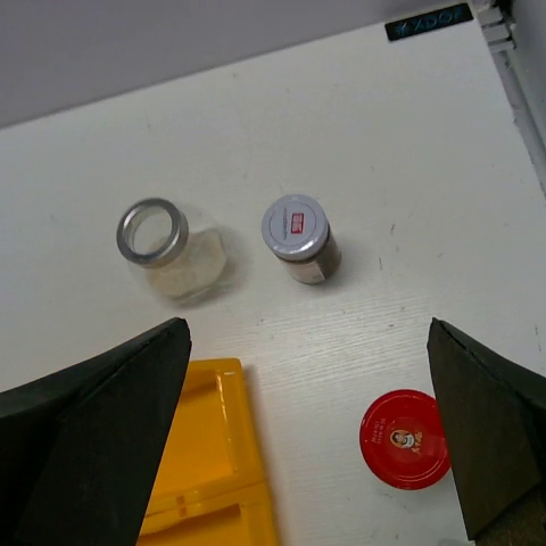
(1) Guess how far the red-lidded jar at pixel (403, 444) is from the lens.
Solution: About 30.3 centimetres.
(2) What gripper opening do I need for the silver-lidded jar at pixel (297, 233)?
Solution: About 5.6 centimetres.
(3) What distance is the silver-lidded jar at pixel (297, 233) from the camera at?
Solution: About 40.9 centimetres.
